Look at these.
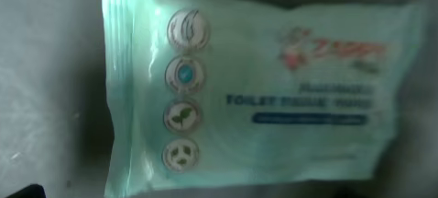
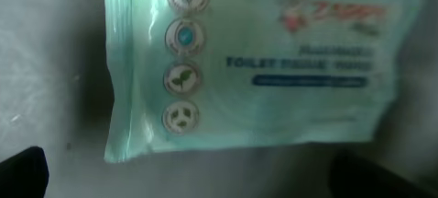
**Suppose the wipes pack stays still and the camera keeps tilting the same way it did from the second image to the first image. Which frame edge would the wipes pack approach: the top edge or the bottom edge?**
the bottom edge

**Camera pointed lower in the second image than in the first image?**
yes

